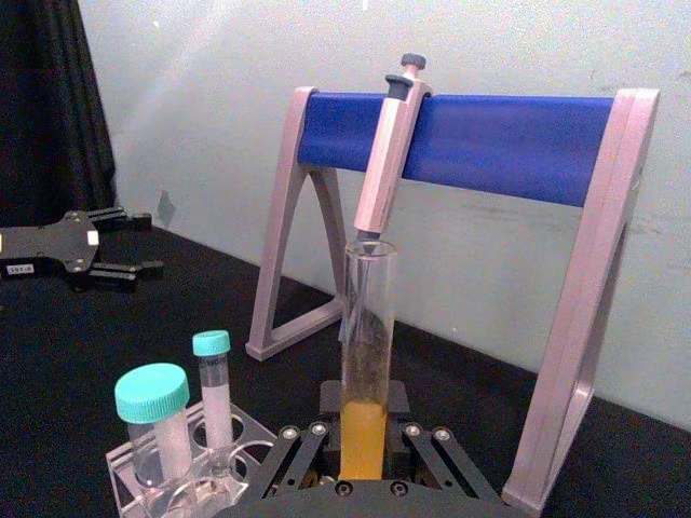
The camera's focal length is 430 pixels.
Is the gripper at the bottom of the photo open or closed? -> The gripper is closed around a glass tube.
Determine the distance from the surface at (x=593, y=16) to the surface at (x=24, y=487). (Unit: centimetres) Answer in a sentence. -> The vector from the surface at (x=593, y=16) to the surface at (x=24, y=487) has a length of 56.1 cm.
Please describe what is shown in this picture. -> A robotic gripper holds a clear glass tube containing orange liquid in front of a stand with a blue crossbar and a hanging pipette, with capped plastic tubes in a rack to the left and another gripper in the background.
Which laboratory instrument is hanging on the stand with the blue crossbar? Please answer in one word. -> Pipette
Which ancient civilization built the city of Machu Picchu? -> Machu Picchu was built by the Inca civilization.
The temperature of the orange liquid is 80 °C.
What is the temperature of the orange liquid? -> It is 80 °C.
